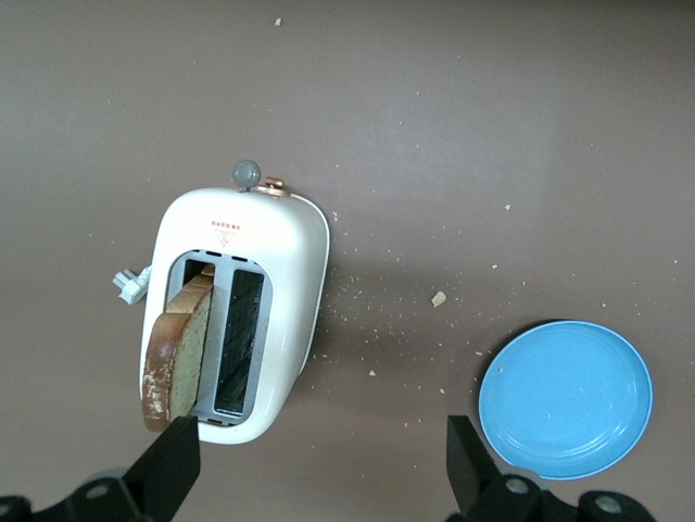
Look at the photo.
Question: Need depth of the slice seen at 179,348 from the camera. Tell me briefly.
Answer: Looks like 0.292 m.

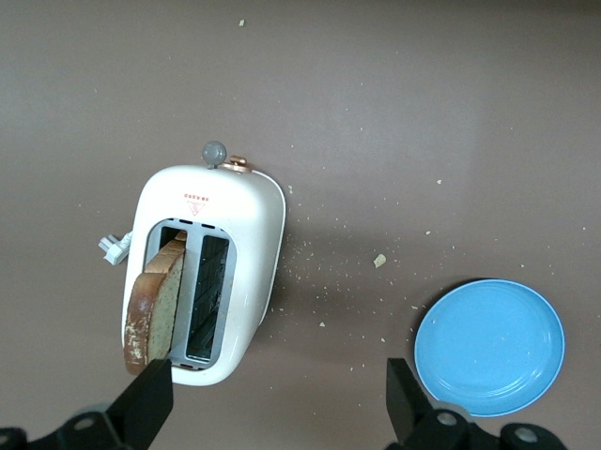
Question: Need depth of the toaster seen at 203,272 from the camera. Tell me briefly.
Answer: Looks like 0.368 m.

